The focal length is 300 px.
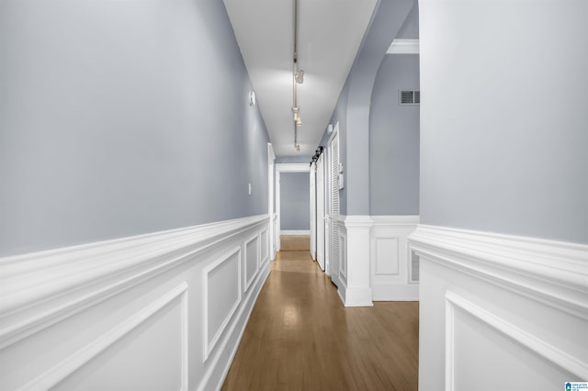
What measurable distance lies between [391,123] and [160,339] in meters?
3.45

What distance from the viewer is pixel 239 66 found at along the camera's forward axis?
2.85m

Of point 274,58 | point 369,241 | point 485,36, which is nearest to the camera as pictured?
point 485,36

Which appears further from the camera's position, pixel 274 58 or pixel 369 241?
pixel 369 241

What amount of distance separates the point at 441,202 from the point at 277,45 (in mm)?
2332

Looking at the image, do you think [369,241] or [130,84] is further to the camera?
[369,241]

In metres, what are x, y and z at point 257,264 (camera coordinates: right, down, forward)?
(-0.49, 0.94, 4.02)

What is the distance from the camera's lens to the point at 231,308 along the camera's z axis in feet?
7.63

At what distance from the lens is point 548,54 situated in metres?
0.63

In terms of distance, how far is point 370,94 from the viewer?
3.45m

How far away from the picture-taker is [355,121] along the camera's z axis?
3.56 metres

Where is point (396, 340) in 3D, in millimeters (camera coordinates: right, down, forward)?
(891, 1258, 2570)

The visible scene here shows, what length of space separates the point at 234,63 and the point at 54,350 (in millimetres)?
2511

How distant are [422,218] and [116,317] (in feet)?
3.81

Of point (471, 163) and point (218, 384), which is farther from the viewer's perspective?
point (218, 384)

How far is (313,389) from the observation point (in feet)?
6.11

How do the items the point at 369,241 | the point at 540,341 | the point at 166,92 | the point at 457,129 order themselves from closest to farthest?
the point at 540,341, the point at 457,129, the point at 166,92, the point at 369,241

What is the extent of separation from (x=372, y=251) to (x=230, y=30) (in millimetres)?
2841

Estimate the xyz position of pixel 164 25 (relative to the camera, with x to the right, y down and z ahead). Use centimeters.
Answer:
(-52, -69, 120)

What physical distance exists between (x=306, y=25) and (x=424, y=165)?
1.87 meters

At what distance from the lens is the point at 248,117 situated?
3367 mm

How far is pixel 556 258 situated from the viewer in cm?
59

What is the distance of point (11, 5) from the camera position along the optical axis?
1.77 feet
